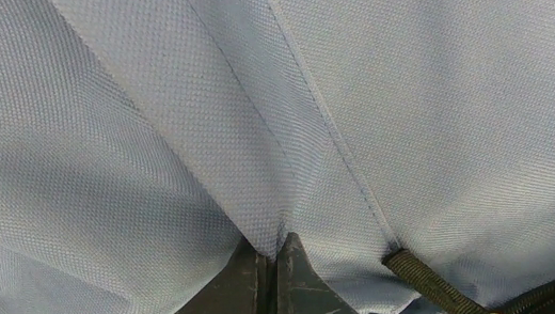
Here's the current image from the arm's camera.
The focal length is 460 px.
Measured from the camera, the spot at pixel 99,0 is 10.5 cm away.
Measured from the camera, the spot at pixel 190,42 is 11.4 cm away.
The estimated depth of the spot at pixel 477,156 from the camera is 16.8 cm.
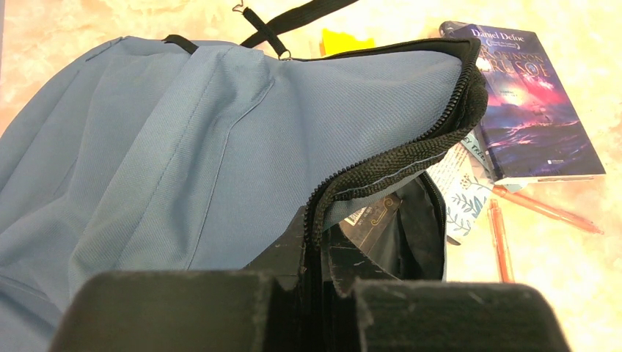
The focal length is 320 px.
Measured from the camera, the spot at pixel 288,108 is 23.5 cm away.
Measured from the camera, the spot at pixel 108,255 is 20.5 cm away.
The estimated depth of the spot at pixel 278,92 from the camera is 24.7 cm.
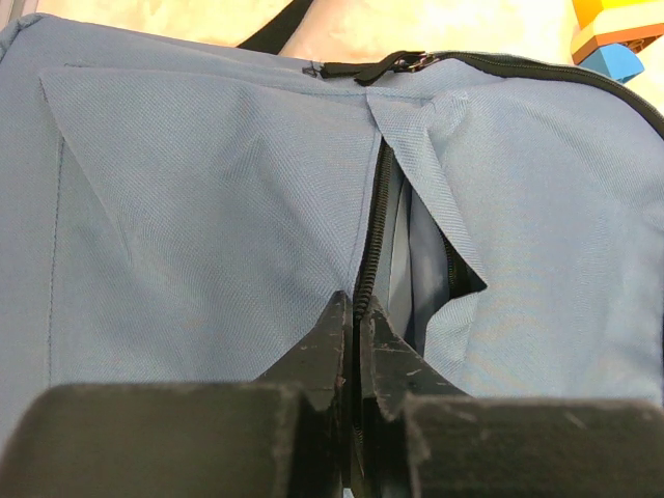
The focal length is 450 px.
Measured from the camera, the spot at pixel 655,198 is 25.8 cm away.
Measured from the camera, the spot at pixel 314,287 is 17.1 cm away.
The estimated depth of the spot at pixel 29,356 from the camera is 19.8 cm.
